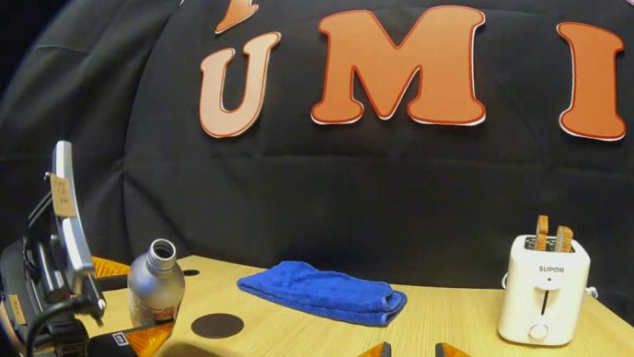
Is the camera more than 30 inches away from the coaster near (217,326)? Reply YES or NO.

NO

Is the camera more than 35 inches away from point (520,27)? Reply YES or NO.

NO

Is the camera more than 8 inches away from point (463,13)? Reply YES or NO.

YES

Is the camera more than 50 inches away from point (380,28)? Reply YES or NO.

NO

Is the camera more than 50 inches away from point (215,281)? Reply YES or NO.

NO

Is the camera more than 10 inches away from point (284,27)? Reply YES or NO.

YES

